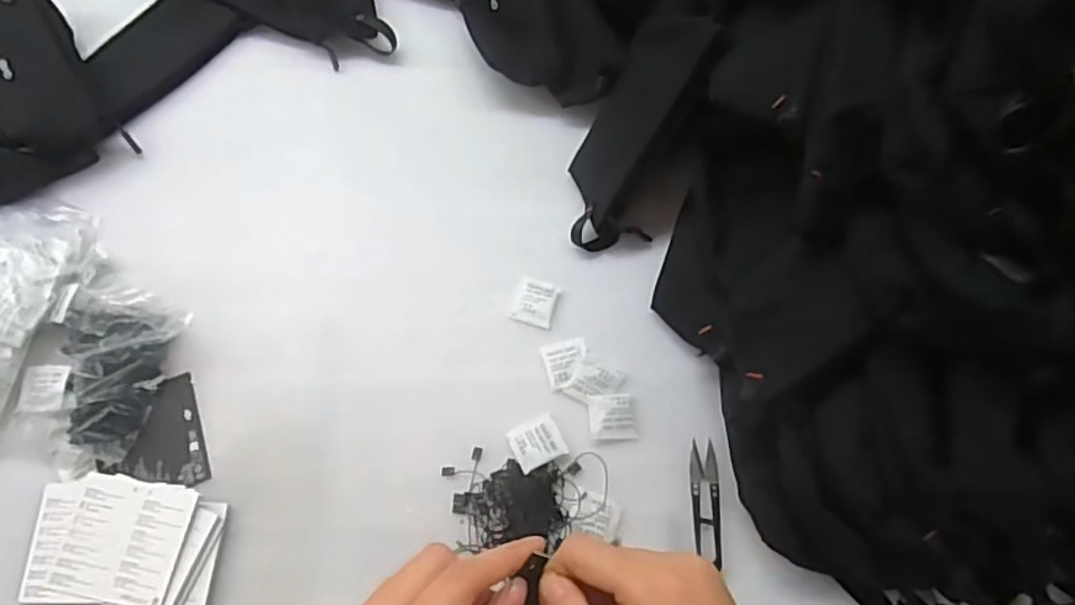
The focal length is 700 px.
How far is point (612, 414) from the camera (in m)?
0.58
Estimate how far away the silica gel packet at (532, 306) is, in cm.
62.6
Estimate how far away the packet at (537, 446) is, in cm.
57.6
